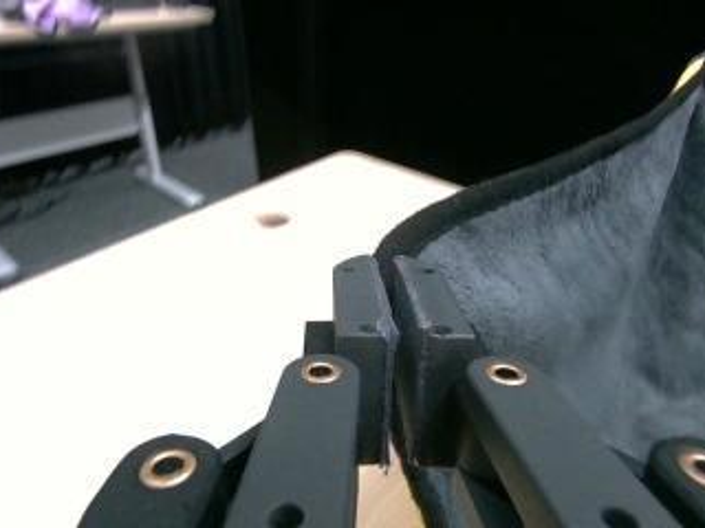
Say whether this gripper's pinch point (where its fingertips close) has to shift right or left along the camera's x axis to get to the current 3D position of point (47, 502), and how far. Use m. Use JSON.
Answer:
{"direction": "left", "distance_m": 0.200}

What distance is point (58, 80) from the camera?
1.886 m

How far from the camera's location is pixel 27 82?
1.803 meters

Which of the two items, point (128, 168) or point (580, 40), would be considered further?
point (128, 168)

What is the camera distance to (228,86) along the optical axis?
2.701 meters

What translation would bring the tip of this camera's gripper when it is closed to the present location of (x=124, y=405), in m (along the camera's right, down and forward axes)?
(-0.182, 0.102, 0.246)

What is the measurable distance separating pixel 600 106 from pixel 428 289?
1.213 meters

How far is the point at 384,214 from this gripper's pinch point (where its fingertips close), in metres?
0.529

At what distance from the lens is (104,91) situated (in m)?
2.054

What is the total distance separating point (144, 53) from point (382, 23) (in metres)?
1.411

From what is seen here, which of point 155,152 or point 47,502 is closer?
point 47,502

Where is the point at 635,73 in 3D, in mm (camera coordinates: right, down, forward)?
(609, -411, 1036)

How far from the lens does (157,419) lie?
1.150ft

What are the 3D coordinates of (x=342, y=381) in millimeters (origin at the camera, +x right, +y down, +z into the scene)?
(-1, 17, 68)

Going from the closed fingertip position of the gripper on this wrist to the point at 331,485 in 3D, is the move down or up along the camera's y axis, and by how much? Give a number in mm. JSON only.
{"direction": "down", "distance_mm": 17}

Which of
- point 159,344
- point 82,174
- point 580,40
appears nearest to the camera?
point 159,344

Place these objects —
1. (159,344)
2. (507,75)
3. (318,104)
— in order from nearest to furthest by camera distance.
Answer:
(159,344)
(507,75)
(318,104)

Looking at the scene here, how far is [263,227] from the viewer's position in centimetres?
59.4

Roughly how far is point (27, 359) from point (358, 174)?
1.644 ft

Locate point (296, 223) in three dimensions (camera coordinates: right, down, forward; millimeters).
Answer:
(-72, -52, 606)

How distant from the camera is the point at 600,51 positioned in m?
1.059

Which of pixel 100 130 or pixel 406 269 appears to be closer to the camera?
pixel 406 269

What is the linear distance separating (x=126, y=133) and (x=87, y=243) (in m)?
0.615

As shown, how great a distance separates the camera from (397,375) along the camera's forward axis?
0.090m

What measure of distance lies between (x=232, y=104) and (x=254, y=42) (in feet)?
4.314

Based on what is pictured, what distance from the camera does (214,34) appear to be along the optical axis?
248.7 centimetres
